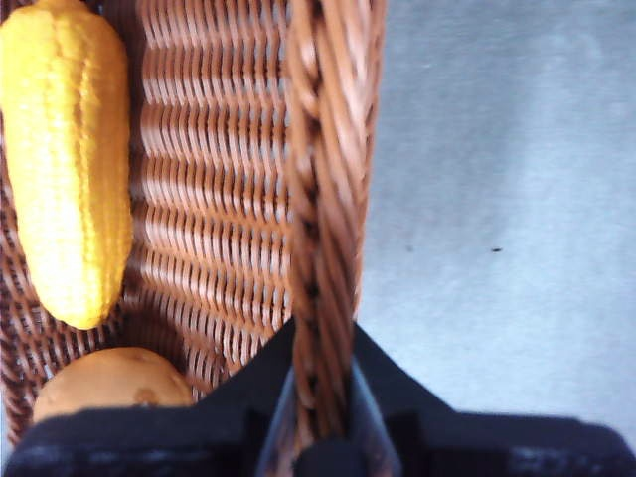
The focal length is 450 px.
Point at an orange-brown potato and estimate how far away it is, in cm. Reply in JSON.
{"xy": [110, 382], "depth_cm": 19.1}
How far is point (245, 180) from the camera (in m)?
0.178
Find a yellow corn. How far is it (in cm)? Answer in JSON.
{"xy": [70, 160], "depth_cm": 18.2}
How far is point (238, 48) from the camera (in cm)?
17.0
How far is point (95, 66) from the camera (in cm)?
18.2
